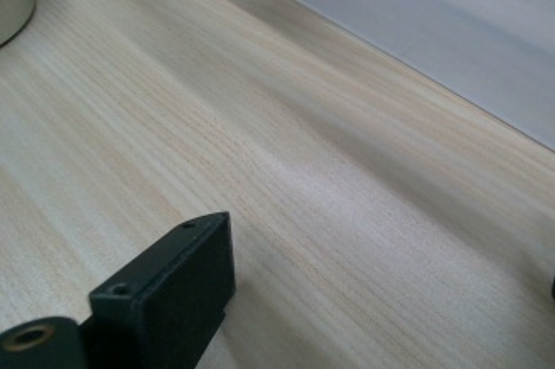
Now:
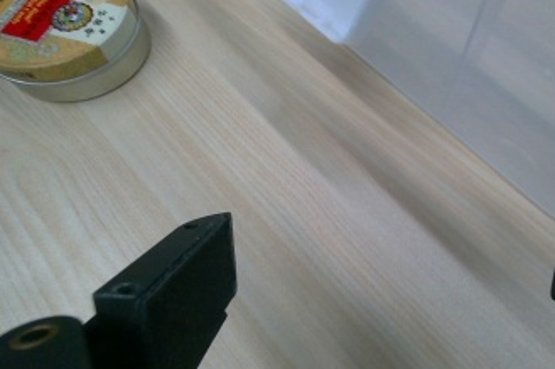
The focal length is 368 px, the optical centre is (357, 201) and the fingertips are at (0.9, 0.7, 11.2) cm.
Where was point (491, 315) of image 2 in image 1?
[499, 296]
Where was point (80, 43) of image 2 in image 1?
out of view
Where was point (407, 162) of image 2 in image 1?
[360, 108]
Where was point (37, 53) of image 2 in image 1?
out of view
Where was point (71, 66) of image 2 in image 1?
out of view
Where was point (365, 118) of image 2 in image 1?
[303, 64]
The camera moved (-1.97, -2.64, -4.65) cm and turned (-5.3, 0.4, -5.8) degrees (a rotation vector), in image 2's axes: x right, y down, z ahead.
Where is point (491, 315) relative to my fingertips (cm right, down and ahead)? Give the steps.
Match in image 1: (499, 296)
Lens distortion: small
With the camera's turn undone = (499, 296) rotated by (5.3, -0.4, 5.8) degrees = (485, 274)
Shift in y = 274 - 315 = -41 px
Pixels from centre = 274 - 201 = 73 px
Depth = (focal length × move down - pixels from centre × move ahead) / shift = (368 × (-2.64) - 73 × (-4.65)) / (-41) = (-971.52 - (-339.45)) / (-41) = -632.07 / (-41) = 15.4 cm
Right of the camera = (x - centre x) × depth / focal length = (491 - 357) × 15.4 / 368 = 5.6 cm
Down from the camera = (y - centre y) × depth / focal length = (315 - 201) × 15.4 / 368 = 4.8 cm
From the fingertips = (right, down, depth) - fingertips = (5.6, 4.8, 15.4) - (0.9, 0.7, 11.2) = (4.7, 4.1, 4.2) cm
Between the fingers? no
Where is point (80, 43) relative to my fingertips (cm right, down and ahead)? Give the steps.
Match in image 1: out of view, so can't triangulate
Depth by eye ≈ 16.1 cm
Right of the camera = (x - centre x) × depth / focal length = (80 - 357) × 16.1 / 368 = -12.1 cm
Down from the camera = (y - centre y) × depth / focal length = (43 - 201) × 16.1 / 368 = -6.9 cm
From the fingertips = (right, down, depth) - fingertips = (-12.1, -6.9, 16.1) - (0.9, 0.7, 11.2) = (-13.0, -7.6, 4.9) cm
Between the fingers? no
